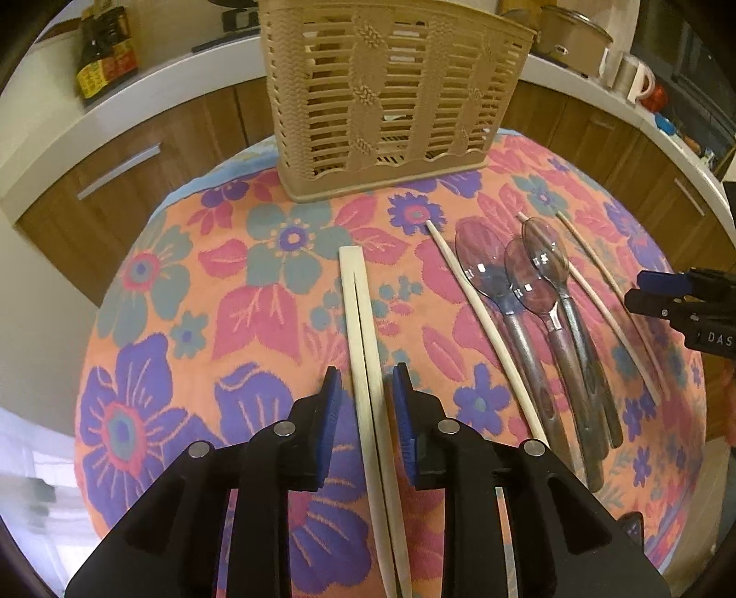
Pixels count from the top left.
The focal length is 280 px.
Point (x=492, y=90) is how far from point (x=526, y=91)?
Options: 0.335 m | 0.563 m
0.335 m
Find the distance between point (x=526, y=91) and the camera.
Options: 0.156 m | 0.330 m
0.330 m
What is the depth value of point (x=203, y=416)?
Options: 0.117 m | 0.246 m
0.117 m
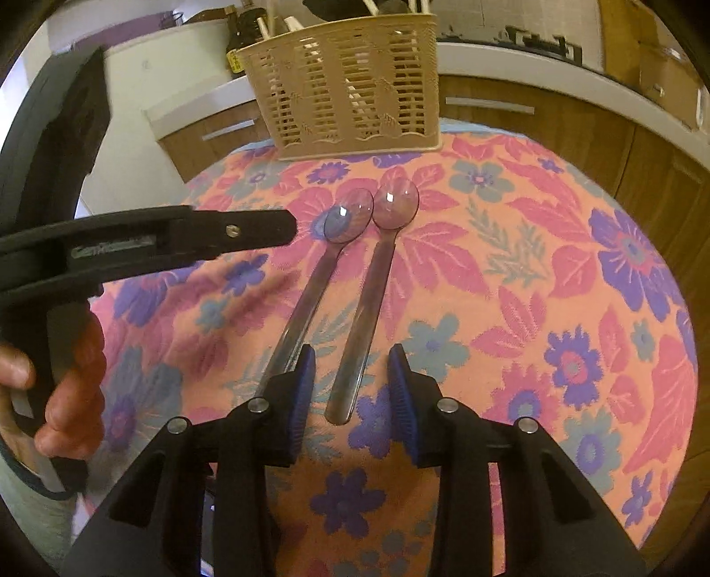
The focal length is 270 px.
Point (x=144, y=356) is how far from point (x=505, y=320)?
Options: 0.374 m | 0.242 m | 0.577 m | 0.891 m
0.242 m
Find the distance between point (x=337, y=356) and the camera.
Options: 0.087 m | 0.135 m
0.135 m
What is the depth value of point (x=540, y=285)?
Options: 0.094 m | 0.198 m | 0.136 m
0.136 m
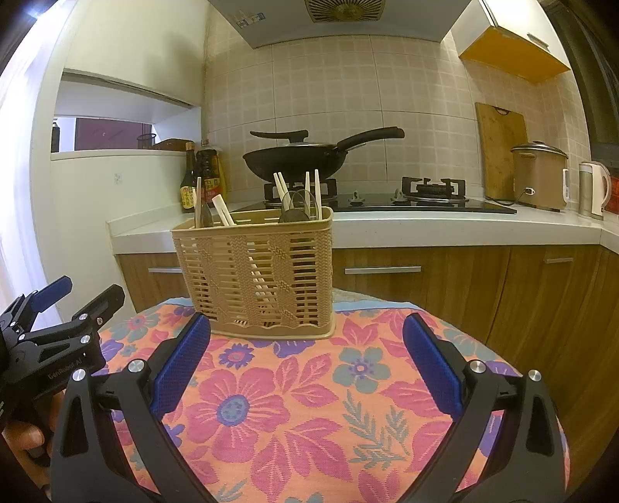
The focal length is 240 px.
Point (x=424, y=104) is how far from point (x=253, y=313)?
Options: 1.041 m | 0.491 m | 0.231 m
1.041 m
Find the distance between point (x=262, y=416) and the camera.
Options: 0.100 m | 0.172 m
0.172 m
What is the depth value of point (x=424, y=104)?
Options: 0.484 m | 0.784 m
0.784 m
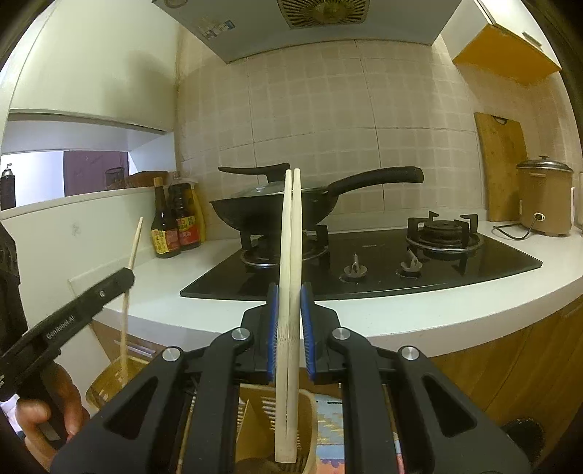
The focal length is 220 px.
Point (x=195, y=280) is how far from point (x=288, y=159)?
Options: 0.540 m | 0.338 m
0.540 m
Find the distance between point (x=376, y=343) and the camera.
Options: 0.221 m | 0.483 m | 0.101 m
0.221 m
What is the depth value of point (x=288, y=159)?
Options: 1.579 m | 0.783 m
0.783 m
